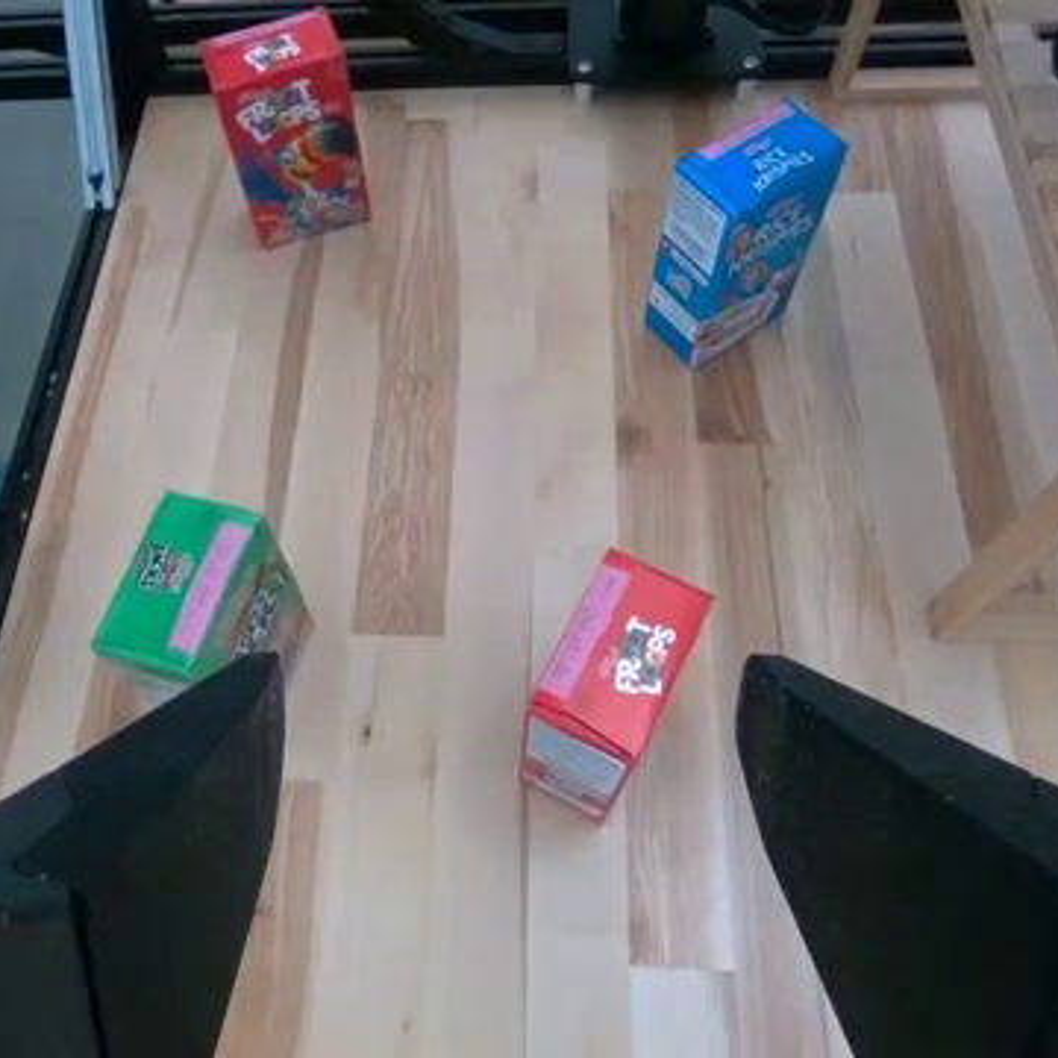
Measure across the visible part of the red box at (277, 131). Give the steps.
Actual span ≈ 7.3 cm
Edges: (230, 145), (355, 110)
Span in the image = √((355 - 230)² + (145 - 110)²) = 130 px
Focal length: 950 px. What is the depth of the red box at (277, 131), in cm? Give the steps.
Distance = focal length × actual span / span in the image = 950 × 7.3 / 130 = 53.3 cm
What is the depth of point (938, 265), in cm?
56.7
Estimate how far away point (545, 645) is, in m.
0.472
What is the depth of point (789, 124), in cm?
45.0
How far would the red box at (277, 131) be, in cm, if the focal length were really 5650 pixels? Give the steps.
Distance = focal length × actual span / span in the image = 5650 × 7.3 / 130 = 317.3 cm
